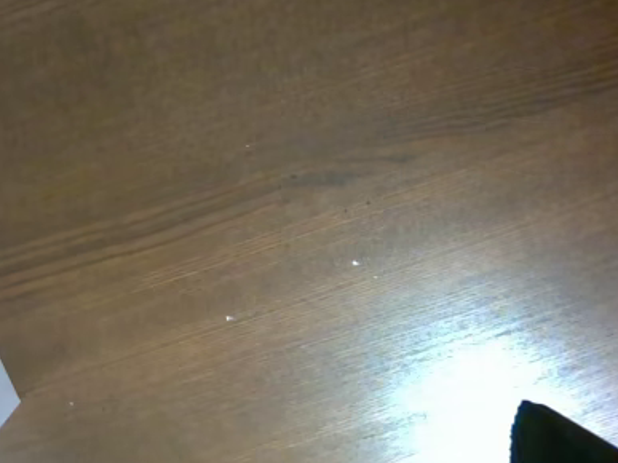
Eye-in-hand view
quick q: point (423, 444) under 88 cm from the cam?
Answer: yes
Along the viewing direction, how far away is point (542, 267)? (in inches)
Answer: 16.8
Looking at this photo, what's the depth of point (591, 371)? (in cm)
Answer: 44.3
